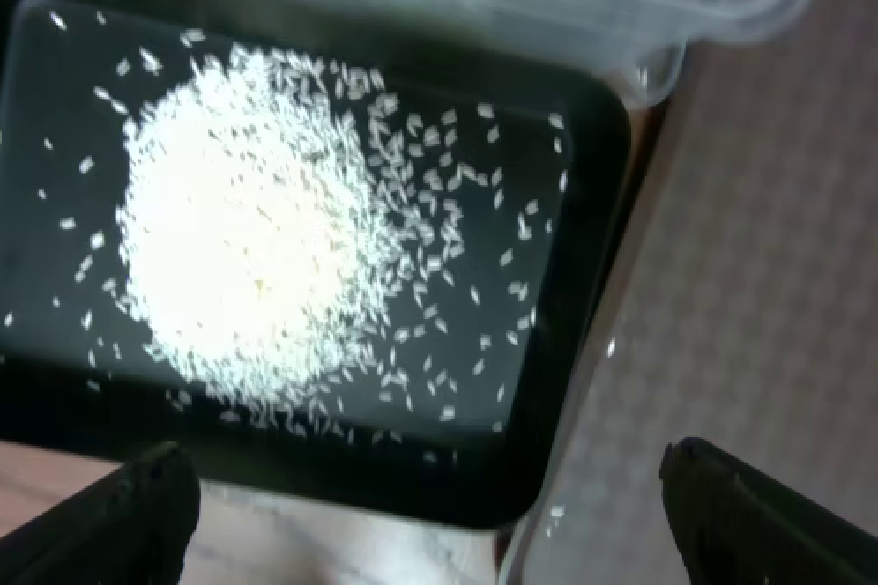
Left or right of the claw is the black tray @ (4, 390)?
Left!
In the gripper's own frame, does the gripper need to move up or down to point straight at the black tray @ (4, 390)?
The gripper should go down.
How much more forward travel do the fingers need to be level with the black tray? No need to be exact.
Still 13 centimetres.
